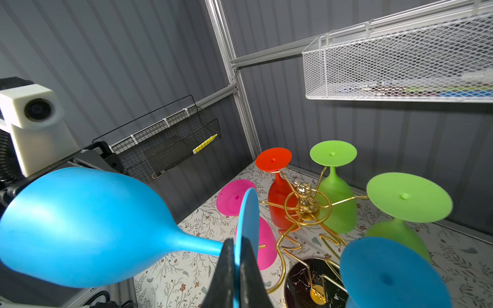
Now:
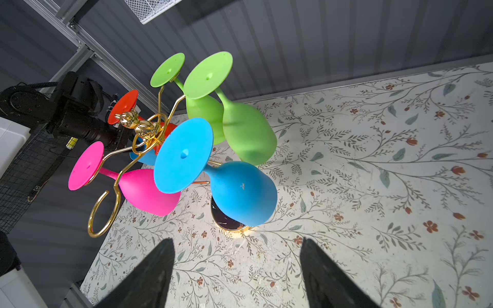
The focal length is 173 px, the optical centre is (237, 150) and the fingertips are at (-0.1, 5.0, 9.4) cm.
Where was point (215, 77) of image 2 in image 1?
[413, 201]
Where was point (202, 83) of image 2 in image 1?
[395, 200]
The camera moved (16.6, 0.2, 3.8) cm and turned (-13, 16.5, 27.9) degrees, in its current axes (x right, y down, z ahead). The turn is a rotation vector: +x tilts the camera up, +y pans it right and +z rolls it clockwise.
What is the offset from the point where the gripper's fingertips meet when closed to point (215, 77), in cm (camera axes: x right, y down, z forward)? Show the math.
In image 1: (413, 201)
Lens distortion: small
Corrected for the turn = (413, 201) rotated by (13, -16.5, -27.9) degrees = (329, 96)
Disparity in x = 329 - 215 = 114 px
Pixels from centre = 329 - 237 = 92 px
Depth = (focal length * move right - pixels from centre * move ahead) / disparity = (173 * 16.6 - 92 * 3.8) / 114 = (2871.8 - 349.6) / 114 = 2522.2 / 114 = 22.1 cm
Right of the camera: about -2.9 cm
Down from the camera: about -8.8 cm
Offset = (right, down, depth) - fingertips = (-2.9, -8.8, 22.1) - (-0.1, 5.0, 9.4) = (-2.8, -13.8, 12.7) cm
Is that point where the fingertips would close? no
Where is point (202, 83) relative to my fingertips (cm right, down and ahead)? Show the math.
In image 1: (395, 200)
Lens distortion: small
Corrected for the turn = (395, 200) rotated by (13, -16.5, -27.9) degrees = (318, 101)
Disparity in x = 318 - 202 = 116 px
Pixels from centre = 318 - 237 = 81 px
Depth = (focal length * move right - pixels from centre * move ahead) / disparity = (173 * 16.6 - 81 * 3.8) / 116 = (2871.8 - 307.8) / 116 = 2564 / 116 = 22.1 cm
Right of the camera: about -4.4 cm
Down from the camera: about -8.0 cm
Offset = (right, down, depth) - fingertips = (-4.4, -8.0, 22.1) - (-0.1, 5.0, 9.4) = (-4.3, -13.0, 12.7) cm
Is that point where the fingertips would close? no
